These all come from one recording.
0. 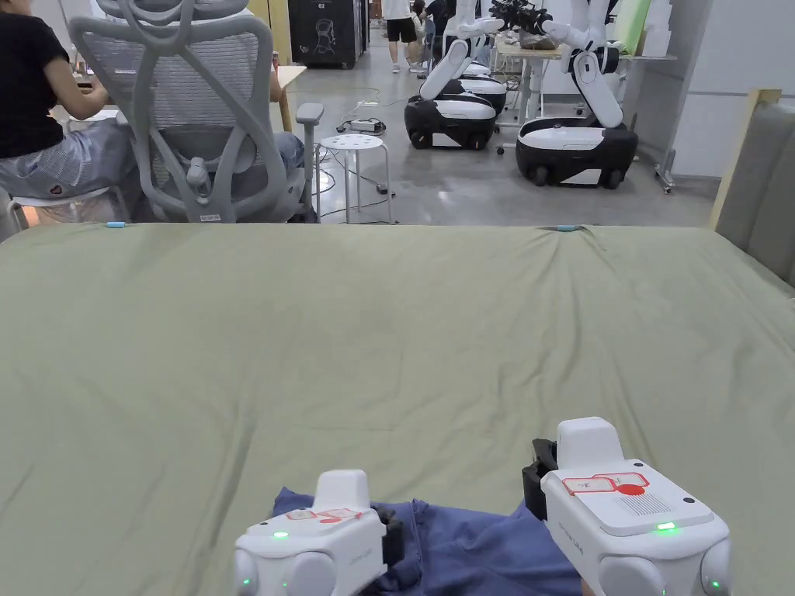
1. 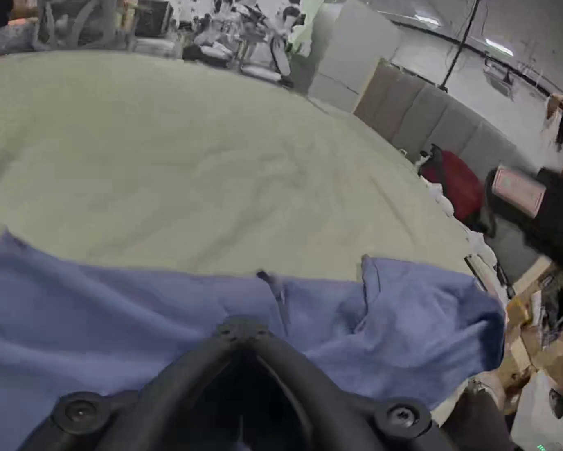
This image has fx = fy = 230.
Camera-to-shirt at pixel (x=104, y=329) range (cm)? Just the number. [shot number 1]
9.2
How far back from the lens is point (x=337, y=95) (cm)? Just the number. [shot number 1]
291.3
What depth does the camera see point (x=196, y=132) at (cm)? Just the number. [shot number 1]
30.4
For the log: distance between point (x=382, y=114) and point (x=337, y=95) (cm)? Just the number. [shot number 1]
230.1
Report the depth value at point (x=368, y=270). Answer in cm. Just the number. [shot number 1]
23.6
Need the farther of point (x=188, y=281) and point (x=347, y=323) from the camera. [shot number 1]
point (x=347, y=323)
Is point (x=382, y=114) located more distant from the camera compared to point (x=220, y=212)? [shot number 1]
Yes.
